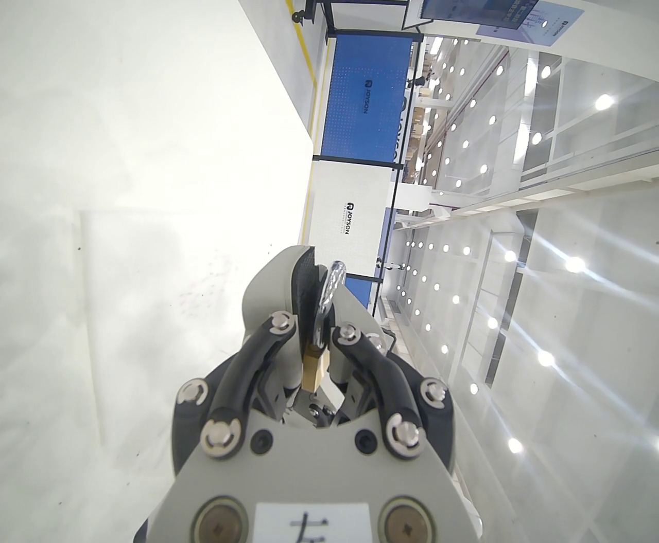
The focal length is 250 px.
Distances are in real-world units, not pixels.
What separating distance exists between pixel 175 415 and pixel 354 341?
0.06m

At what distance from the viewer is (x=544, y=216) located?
3.91 meters

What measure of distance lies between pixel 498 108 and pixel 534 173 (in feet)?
5.14

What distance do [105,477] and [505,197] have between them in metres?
5.46

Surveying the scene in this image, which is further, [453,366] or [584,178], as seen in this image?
[453,366]

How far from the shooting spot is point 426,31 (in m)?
2.56

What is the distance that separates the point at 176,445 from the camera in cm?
6.3

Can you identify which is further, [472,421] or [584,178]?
[472,421]

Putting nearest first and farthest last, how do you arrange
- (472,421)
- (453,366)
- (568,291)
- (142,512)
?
1. (142,512)
2. (568,291)
3. (472,421)
4. (453,366)

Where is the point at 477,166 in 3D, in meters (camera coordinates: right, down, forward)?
(3.264, -2.202, 5.005)

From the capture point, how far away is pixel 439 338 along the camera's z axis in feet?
20.46

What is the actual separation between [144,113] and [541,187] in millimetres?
4968

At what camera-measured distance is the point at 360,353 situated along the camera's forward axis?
8.5 centimetres

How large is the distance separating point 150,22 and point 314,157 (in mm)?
3207

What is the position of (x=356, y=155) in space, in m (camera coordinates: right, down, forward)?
(0.439, -1.428, 2.985)

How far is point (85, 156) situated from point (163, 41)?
112 mm

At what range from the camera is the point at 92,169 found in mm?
148

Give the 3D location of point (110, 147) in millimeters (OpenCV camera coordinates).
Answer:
(-141, -84, 156)

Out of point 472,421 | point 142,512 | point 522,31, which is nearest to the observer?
point 142,512

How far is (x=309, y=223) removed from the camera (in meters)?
3.21

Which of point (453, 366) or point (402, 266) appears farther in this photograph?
point (402, 266)

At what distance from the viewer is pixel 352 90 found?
2.89 meters

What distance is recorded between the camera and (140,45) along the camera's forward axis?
15.5 cm
